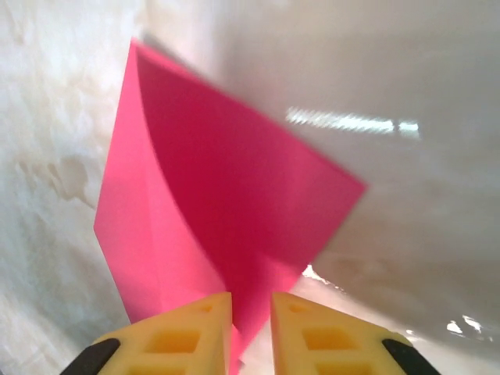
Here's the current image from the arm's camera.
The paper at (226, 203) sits 3.6 centimetres from the gripper's fingertips.
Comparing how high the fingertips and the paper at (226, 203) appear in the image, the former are lower.
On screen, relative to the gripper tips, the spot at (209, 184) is higher.
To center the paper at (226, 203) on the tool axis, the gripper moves 0.9 centimetres left and 2.0 centimetres up.
